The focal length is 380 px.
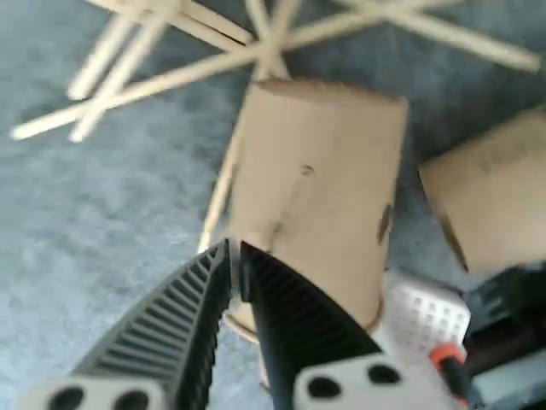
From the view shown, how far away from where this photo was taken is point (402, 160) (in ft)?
0.59

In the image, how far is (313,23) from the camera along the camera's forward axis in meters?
0.15

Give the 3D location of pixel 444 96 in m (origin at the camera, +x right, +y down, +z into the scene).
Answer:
(0.075, -0.047, 0.167)

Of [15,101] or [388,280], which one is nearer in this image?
[15,101]

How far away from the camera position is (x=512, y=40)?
15.8 centimetres

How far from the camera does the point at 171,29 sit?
15.5cm

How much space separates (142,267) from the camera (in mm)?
207

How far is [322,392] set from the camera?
0.246ft

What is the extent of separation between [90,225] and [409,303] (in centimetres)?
17.2

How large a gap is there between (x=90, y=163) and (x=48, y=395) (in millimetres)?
131

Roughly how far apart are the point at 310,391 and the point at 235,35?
0.433 feet

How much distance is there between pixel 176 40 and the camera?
0.16 metres

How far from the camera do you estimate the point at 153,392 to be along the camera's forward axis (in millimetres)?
71

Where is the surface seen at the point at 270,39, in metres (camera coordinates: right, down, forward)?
(0.000, -0.067, 0.156)

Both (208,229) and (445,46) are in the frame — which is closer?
(445,46)

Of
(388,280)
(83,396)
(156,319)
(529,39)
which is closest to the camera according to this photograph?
(83,396)

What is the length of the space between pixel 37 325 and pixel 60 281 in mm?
37

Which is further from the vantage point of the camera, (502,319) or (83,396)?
(502,319)

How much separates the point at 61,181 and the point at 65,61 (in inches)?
2.17

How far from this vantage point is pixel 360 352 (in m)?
0.09

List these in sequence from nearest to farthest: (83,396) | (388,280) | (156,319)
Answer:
(83,396) → (156,319) → (388,280)

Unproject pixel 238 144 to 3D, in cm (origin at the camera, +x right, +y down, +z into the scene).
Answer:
(-1.5, -2.8, 17.7)
